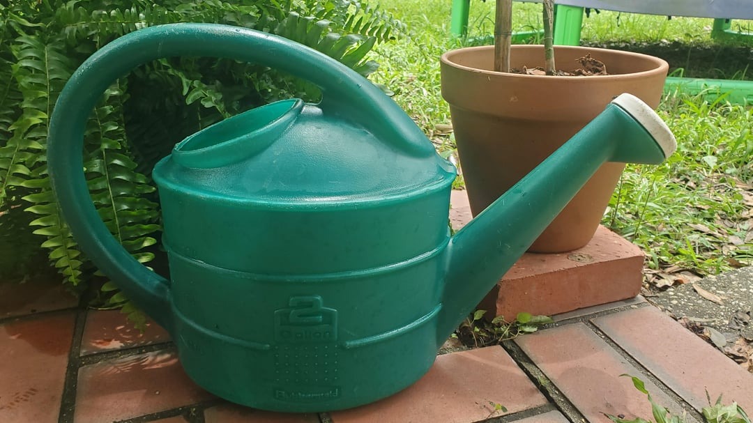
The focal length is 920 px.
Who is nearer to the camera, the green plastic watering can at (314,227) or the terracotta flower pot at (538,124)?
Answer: Comparing how far the green plastic watering can at (314,227) and the terracotta flower pot at (538,124) are from the camera, the nearer is the green plastic watering can.
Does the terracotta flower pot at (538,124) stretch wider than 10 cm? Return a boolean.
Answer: true
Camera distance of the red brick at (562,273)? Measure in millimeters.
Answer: Relative to the camera, the red brick at (562,273) sits at a depth of 1092 mm.
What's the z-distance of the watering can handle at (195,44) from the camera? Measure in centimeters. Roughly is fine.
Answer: The camera sees the watering can handle at (195,44) at a depth of 80 cm.
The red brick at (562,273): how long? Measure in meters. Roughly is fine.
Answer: The longest side of the red brick at (562,273) is approximately 0.24 m.
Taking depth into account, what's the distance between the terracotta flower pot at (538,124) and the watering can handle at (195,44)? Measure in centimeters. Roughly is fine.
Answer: The real-world distance between the terracotta flower pot at (538,124) and the watering can handle at (195,44) is approximately 42 cm.
